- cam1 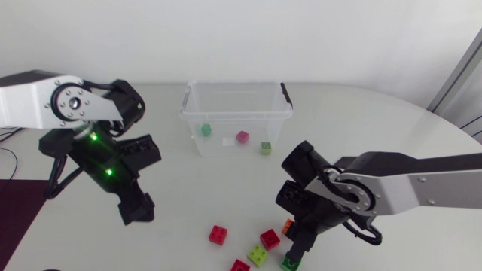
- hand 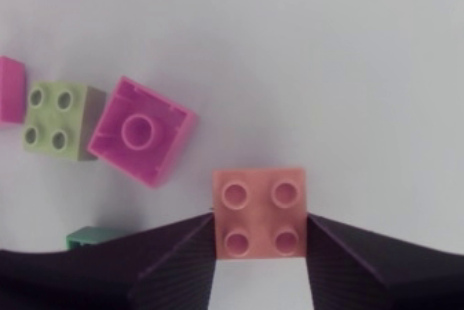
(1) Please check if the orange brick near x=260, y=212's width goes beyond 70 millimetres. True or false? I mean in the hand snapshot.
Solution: False.
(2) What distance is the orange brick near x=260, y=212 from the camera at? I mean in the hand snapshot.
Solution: Approx. 99 millimetres.
